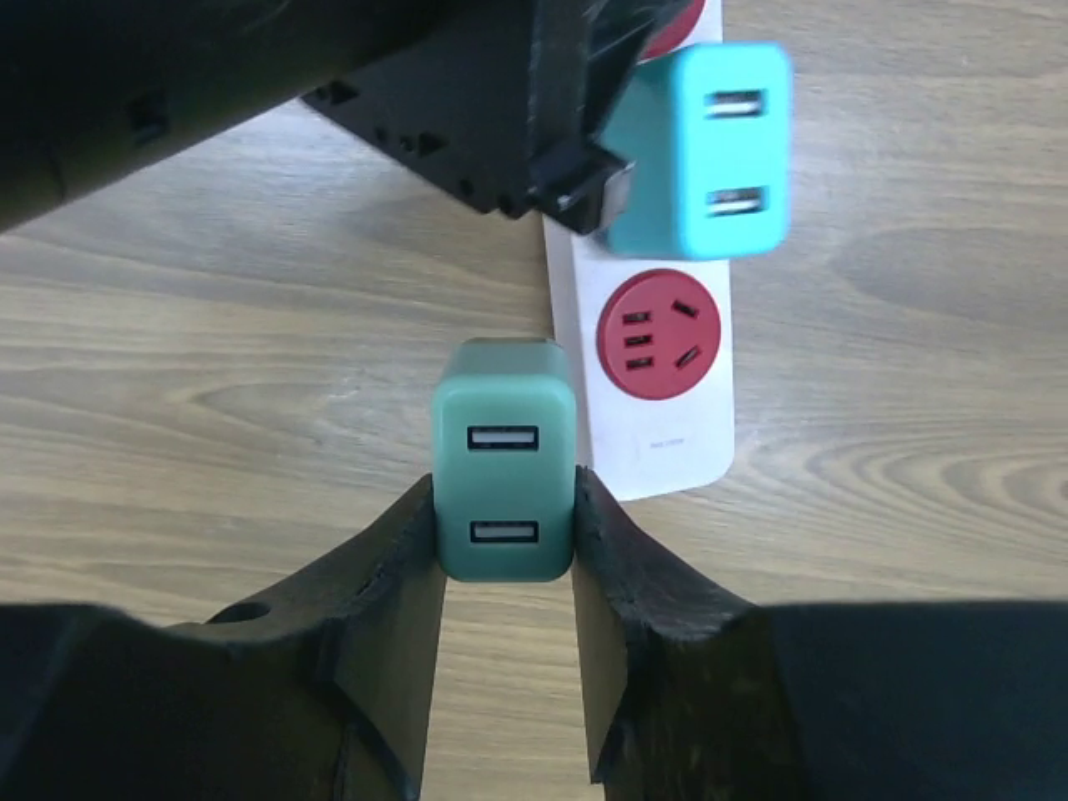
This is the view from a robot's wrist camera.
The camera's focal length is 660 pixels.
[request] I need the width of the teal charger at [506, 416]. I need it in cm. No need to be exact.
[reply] 3
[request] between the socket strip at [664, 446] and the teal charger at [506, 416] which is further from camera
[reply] socket strip
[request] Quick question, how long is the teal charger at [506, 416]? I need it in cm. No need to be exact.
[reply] 5
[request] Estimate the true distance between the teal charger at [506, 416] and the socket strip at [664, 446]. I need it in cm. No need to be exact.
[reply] 10
